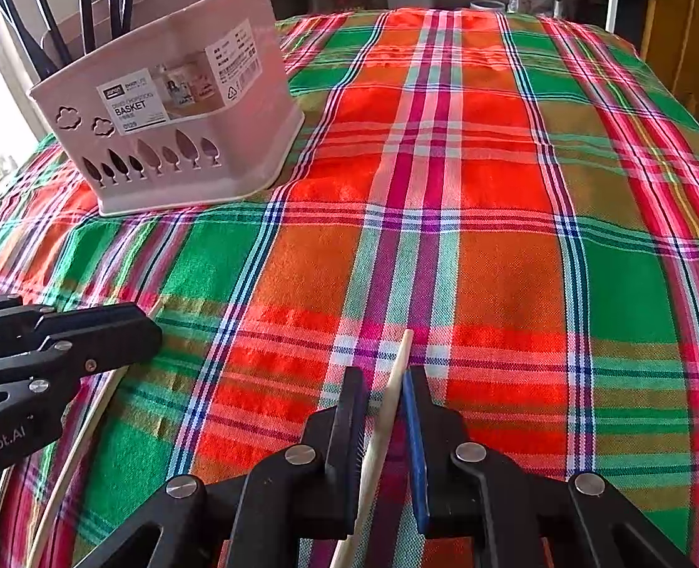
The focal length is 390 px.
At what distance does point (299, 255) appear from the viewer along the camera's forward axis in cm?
16.8

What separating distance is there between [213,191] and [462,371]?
16.2 centimetres

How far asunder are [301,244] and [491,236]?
82 mm

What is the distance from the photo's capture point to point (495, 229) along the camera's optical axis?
15.3 centimetres

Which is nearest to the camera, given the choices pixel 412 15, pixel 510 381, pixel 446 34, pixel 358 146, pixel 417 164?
pixel 510 381

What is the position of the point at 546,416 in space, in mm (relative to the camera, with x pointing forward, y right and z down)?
(107, 63, 43)

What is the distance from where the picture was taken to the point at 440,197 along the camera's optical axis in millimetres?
171

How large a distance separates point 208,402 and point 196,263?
0.239 feet

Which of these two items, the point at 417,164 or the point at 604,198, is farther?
the point at 417,164

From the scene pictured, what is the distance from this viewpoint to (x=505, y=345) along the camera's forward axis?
0.124m

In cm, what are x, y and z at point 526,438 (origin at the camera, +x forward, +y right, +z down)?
(10.5, 5.5, 4.9)

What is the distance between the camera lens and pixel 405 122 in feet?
0.715

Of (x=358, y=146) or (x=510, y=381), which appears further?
(x=358, y=146)

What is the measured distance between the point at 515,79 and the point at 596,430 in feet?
0.824

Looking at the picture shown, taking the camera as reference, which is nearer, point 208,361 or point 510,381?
point 510,381

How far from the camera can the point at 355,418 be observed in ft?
0.295

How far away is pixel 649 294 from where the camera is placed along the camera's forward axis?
0.121 metres

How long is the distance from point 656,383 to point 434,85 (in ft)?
0.769

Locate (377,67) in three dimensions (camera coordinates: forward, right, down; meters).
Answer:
(0.280, 0.020, -0.178)

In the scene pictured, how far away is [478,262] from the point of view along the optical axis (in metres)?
0.146

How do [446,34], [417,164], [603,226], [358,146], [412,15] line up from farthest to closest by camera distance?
1. [412,15]
2. [446,34]
3. [358,146]
4. [417,164]
5. [603,226]

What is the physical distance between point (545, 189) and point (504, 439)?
11.9 centimetres

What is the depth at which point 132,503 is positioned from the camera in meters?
0.114
